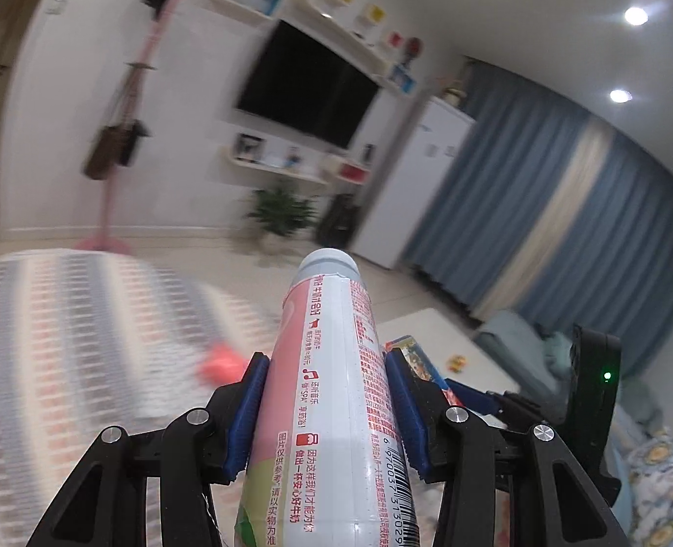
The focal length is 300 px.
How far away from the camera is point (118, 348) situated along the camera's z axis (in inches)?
9.25

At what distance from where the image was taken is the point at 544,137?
2.132m

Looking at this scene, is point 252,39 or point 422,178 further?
point 422,178

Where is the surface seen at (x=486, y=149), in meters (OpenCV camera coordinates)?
(1.470, -1.221, 2.514)

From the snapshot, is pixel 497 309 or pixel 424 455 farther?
pixel 497 309

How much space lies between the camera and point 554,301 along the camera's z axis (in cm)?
219.0

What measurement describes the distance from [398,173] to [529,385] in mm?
1986

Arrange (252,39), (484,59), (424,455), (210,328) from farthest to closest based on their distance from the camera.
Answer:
(484,59)
(252,39)
(210,328)
(424,455)

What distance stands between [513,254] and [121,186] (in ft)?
9.991

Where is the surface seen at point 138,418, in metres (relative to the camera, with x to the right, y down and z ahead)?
(-0.170, 0.123, 0.196)

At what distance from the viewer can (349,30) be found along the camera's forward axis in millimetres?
1510

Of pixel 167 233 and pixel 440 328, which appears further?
pixel 167 233

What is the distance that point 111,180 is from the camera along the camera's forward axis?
1088 mm

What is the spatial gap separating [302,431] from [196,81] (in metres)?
1.778

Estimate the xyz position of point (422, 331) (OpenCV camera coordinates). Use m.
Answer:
(0.400, 0.266, 1.345)

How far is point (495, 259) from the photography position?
253.7 cm

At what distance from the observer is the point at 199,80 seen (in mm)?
1275

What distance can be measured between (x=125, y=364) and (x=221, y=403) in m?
0.222

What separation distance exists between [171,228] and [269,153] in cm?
81.9

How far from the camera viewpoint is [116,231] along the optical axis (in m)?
1.445

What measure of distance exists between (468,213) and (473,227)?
0.151 m

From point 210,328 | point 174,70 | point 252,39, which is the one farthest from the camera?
point 252,39

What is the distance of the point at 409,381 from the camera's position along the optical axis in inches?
3.90
